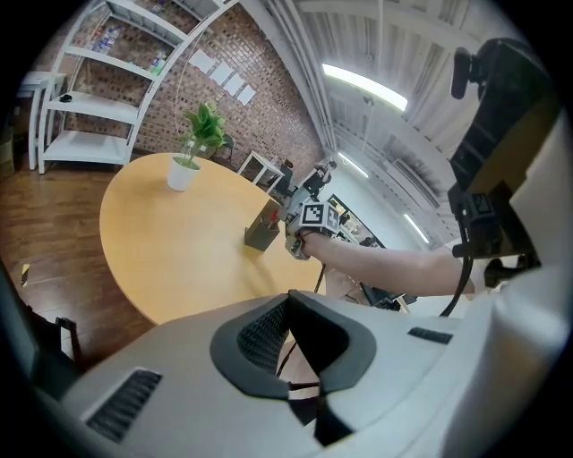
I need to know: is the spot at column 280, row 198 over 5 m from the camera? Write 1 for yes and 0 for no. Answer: 0
